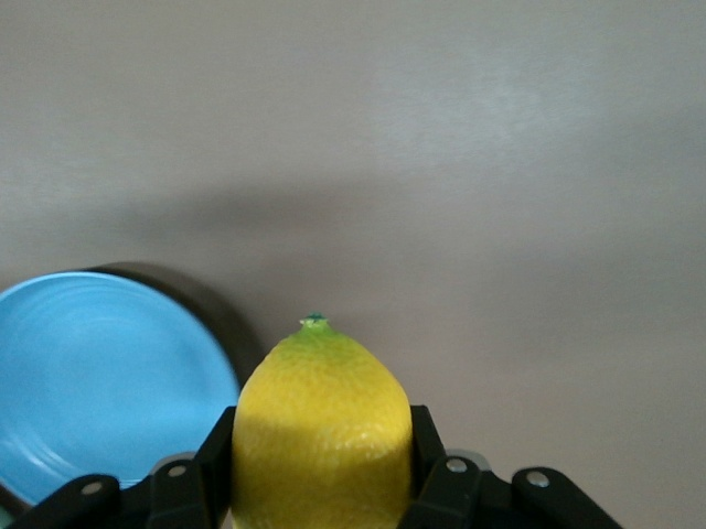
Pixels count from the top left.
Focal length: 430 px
Q1. The blue plate @ (100, 376) farther than the spot at (613, 69) by? Tell me briefly.
A1. Something like 47 mm.

Q2. What's the range from the camera to the spot at (496, 274)? Answer in a sentence.
A2. It's 298 mm away.

Q3. Which one is closer to the lens, the spot at (472, 107) or the spot at (664, 475), in this image? Tell me briefly.
A3. The spot at (472, 107).

Q4. How far away from the viewer does the spot at (665, 410) sit? Answer in a sentence.
A4. That's 320 mm.

Q5. Which is the more distant of the spot at (79, 107) and the spot at (535, 507)? Answer in a sentence.
A5. The spot at (79, 107) is the farther one.

Q6. Could you work out the distance between the blue plate @ (100, 376) and the spot at (535, 507)? Tell me briefly.
A6. Around 316 mm, point to point.

